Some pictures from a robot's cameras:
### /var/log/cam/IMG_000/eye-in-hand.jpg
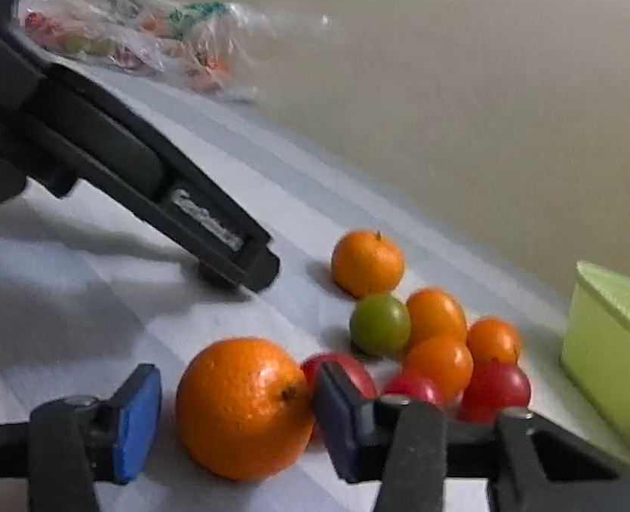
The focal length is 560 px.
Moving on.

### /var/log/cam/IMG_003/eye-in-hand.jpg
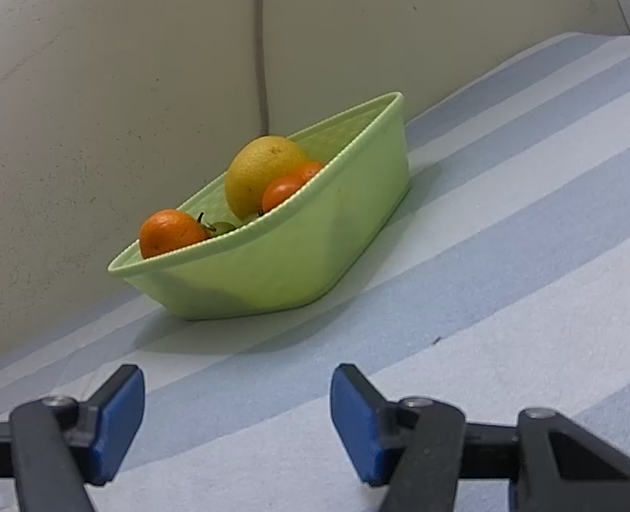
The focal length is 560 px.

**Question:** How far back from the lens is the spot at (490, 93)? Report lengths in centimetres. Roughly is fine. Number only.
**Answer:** 44

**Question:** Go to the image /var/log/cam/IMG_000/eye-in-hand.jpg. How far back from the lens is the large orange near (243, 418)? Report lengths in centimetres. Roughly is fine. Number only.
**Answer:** 13

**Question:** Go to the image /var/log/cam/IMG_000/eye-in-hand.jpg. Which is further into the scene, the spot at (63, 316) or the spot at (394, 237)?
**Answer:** spot at (394, 237)

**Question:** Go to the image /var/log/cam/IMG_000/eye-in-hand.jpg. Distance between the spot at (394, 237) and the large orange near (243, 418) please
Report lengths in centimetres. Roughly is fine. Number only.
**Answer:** 29

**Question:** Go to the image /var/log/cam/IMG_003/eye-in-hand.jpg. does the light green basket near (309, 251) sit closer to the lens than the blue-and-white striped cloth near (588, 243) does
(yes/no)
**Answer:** no

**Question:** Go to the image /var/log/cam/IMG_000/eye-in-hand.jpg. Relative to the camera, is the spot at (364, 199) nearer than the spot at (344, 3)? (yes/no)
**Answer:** yes

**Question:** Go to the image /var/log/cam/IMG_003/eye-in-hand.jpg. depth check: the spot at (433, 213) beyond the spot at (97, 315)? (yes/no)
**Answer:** no

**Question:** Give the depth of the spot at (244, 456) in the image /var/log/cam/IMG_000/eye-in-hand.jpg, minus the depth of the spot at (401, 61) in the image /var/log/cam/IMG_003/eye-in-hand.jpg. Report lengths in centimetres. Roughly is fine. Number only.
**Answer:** -35

